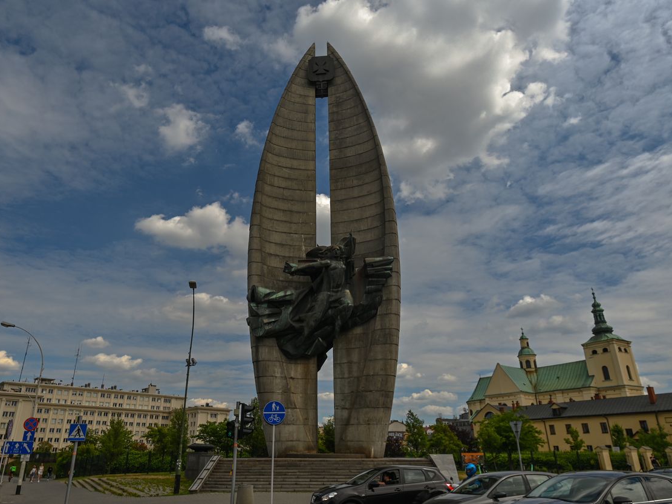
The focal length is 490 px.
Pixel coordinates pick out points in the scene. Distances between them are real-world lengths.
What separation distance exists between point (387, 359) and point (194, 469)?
10.9m

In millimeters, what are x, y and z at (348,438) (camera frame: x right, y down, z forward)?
(647, 9569, 24981)

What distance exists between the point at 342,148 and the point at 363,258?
7684 millimetres

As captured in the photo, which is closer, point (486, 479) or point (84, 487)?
point (486, 479)

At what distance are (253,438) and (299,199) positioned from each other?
29.6m

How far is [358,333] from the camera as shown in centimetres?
2669

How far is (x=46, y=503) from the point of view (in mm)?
18914

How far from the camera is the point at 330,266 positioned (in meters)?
26.0

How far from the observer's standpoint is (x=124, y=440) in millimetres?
49188

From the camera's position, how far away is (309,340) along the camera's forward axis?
26.0 metres

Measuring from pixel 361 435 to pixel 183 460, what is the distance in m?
26.4

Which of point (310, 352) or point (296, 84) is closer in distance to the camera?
point (310, 352)

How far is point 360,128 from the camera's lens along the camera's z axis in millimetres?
31034

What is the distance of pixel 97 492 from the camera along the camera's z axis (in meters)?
22.9

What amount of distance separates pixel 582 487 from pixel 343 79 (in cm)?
2957

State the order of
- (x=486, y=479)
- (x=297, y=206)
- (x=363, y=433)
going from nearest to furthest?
(x=486, y=479), (x=363, y=433), (x=297, y=206)

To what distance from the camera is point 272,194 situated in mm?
29470

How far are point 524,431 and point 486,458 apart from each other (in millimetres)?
4764

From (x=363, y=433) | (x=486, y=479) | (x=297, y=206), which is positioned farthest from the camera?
(x=297, y=206)

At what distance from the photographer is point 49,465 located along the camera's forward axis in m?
46.3

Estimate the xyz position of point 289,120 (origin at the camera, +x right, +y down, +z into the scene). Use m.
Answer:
(-3.06, -8.65, 31.79)

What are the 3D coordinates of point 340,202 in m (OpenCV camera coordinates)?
(0.29, -3.06, 29.90)

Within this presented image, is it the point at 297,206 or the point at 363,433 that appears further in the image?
the point at 297,206
